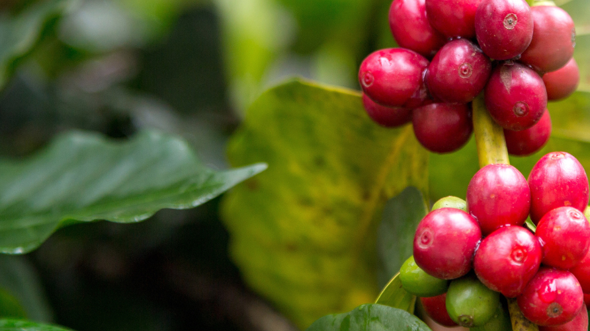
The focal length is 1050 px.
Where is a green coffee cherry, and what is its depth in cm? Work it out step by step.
Pixel: (471, 301)
Edge pixels: (448, 287), (493, 314)
Span in the image = sqrt((493 - 448)^2 + (314 - 287)^2) = 52 px
Actual span: about 1.1 cm
Depth = focal length * actual span / span in the image = 1050 * 1.1 / 52 = 22.2 cm
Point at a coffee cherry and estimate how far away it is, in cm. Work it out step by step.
Pixel: (498, 197)
Edge pixels: (498, 228), (499, 163)
Span in the image = sqrt((499 - 498)^2 + (228 - 163)^2) = 65 px
Actual span: about 1.3 cm
Depth = focal length * actual span / span in the image = 1050 * 1.3 / 65 = 21.0 cm
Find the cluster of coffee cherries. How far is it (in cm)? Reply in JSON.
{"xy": [516, 255], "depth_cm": 21.0}
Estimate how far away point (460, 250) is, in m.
0.215
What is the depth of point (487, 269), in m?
0.210
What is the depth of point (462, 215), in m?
0.218
